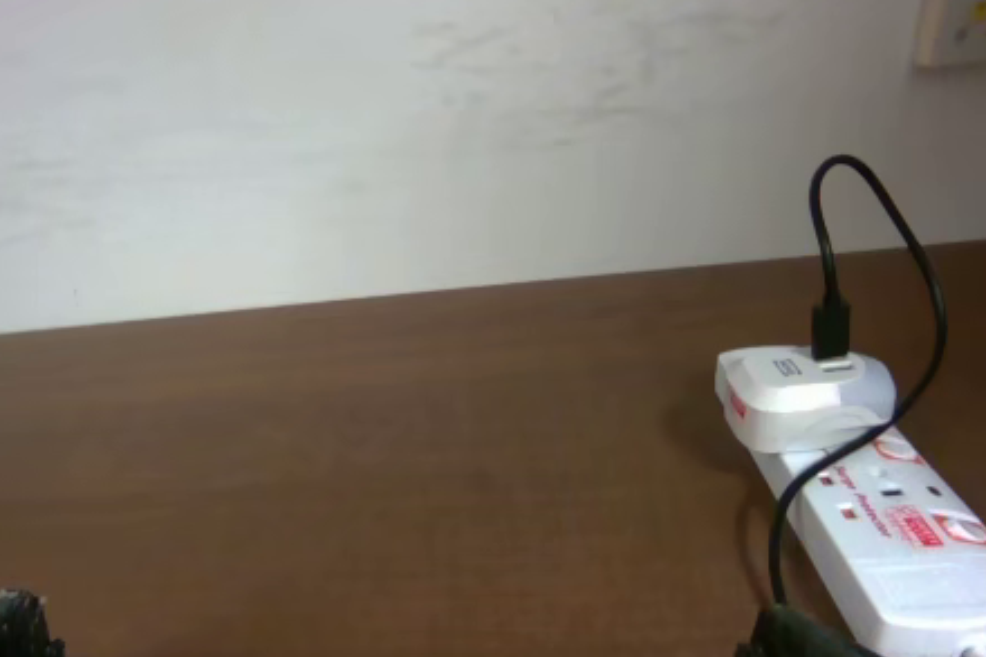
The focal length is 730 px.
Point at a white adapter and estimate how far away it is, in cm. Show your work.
Pixel: (801, 402)
Edges: (805, 348), (805, 449)
Apparent size = 449 − 348 = 101 px
Real size ≈ 5.0 cm
Distance from the camera = focal length × real size / apparent size = 730 × 5.0 / 101 = 36.1 cm
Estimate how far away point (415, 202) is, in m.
0.592
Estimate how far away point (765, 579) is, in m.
0.312
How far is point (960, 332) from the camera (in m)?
0.465
